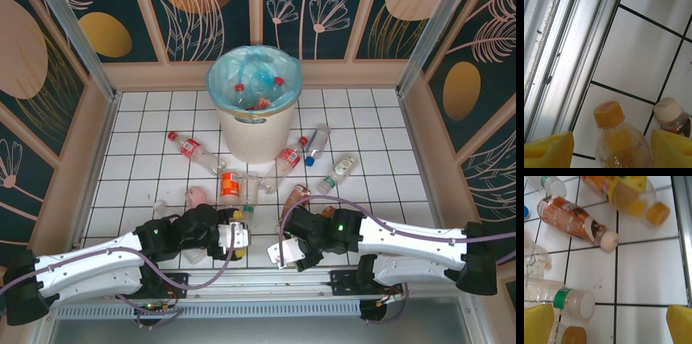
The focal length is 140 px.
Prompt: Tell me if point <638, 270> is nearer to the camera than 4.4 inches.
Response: nope

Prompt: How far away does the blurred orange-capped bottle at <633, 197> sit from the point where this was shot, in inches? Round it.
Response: approximately 8 inches

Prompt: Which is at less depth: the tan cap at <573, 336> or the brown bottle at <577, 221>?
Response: the tan cap

